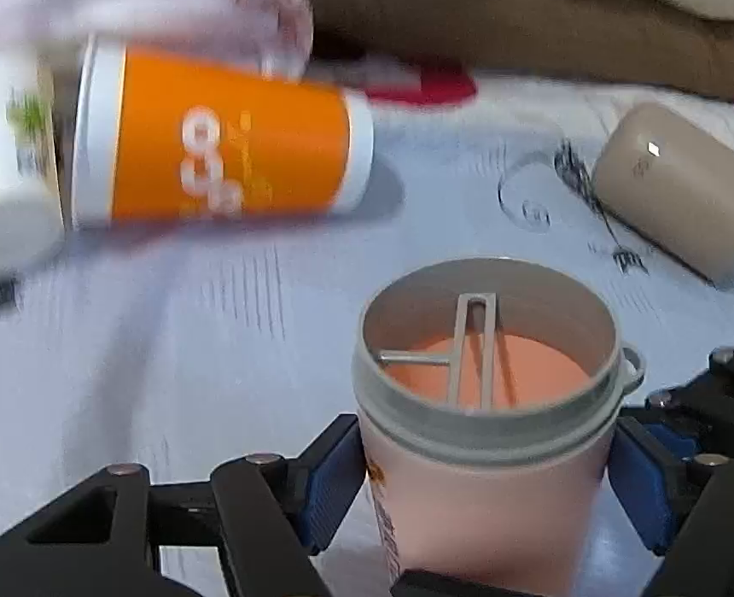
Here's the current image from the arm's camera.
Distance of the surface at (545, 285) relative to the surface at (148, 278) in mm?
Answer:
189
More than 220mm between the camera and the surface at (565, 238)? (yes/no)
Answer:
Yes.
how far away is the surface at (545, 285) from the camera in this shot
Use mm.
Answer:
142
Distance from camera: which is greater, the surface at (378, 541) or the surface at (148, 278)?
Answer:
surface at (148, 278)
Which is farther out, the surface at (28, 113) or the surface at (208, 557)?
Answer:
surface at (28, 113)
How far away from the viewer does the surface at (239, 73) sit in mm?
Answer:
271
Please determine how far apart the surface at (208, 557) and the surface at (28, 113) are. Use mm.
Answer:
193
